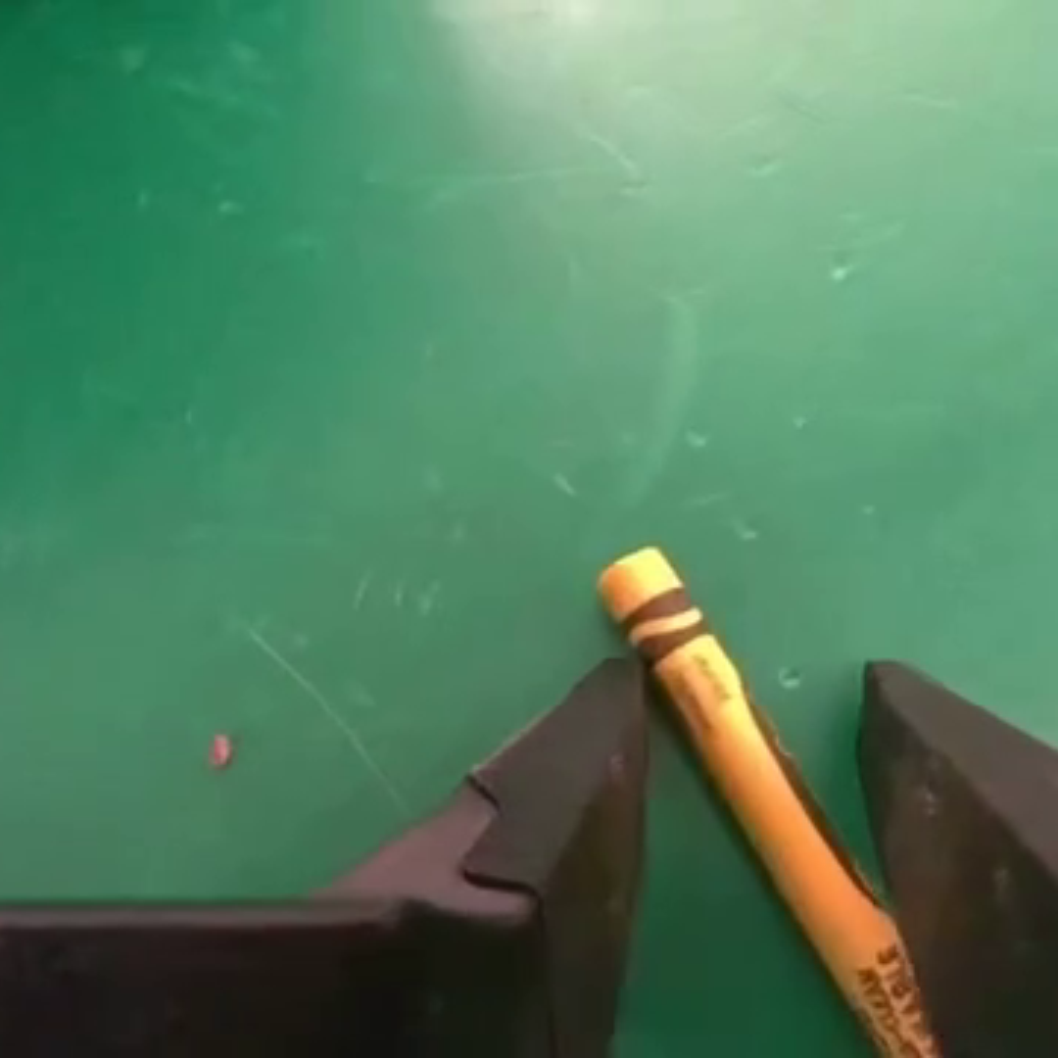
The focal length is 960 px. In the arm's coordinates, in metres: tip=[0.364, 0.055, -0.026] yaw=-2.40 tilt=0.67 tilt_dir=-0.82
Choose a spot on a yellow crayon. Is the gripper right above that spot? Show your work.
Yellow crayon: pixel (706, 721)
Where the gripper would land: (757, 703)
Error right in the picture ≈ -0.007 m
Error up in the picture ≈ -0.003 m
Picture right, in the arm's axes = (cos(yaw), sin(yaw)) = (cos(-2.40), sin(-2.40)) = (-0.737, -0.675)
Picture up, in the arm's axes = (-sin(yaw), cos(yaw)) = (0.675, -0.737)
Move = error right · picture right + error up · picture up = -0.007 · (-0.737, -0.675) + (-0.003) · (0.675, -0.737) = (0.003, 0.007) m
Target = tip + move = (0.364, 0.055) + (0.003, 0.007) = (0.367, 0.062) m
Distance to move = √(0.003² + 0.007²) = 0.008 m
Lined up (within 0.02 m)? 0.008 < 0.02, so yes
